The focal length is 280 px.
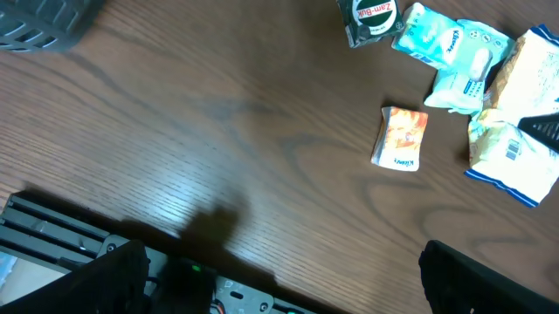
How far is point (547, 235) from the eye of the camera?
1.363ft

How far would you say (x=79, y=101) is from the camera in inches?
12.23

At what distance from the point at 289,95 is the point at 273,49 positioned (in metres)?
0.058

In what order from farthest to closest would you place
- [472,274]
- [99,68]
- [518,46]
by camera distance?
[518,46] → [99,68] → [472,274]

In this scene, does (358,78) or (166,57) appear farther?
(358,78)

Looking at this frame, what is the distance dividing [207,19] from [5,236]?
0.316 m

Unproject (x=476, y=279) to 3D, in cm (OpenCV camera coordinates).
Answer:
(4.8, 3.0, 6.9)

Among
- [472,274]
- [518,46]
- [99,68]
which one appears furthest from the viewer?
[518,46]

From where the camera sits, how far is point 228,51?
0.330m

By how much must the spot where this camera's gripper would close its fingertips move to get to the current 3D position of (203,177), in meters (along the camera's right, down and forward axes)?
(-0.092, -0.010, 0.241)

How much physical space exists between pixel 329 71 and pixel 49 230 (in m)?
0.362

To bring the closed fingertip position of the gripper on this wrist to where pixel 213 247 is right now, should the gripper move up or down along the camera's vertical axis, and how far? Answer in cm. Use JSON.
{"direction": "down", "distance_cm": 7.5}

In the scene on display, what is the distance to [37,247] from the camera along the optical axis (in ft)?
0.975

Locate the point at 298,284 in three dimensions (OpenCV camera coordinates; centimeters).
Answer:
(2.1, 16.4, 36.4)

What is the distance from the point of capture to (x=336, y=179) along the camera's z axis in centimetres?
36.1

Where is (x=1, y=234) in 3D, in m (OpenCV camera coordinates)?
(-0.290, 0.079, 0.291)

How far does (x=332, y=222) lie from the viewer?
364 mm

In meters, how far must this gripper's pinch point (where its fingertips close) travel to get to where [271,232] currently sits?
0.265

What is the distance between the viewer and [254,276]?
0.354m

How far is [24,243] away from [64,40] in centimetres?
21.4

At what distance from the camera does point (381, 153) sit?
34.0 centimetres

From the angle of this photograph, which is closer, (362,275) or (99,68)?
(99,68)

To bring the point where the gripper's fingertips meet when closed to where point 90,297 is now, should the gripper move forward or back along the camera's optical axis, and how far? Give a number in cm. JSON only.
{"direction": "back", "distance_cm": 2.7}

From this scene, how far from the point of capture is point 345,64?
1.157 ft

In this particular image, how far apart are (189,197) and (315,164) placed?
15.8 cm

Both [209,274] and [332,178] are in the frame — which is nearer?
[209,274]

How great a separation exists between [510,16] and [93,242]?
0.596 metres
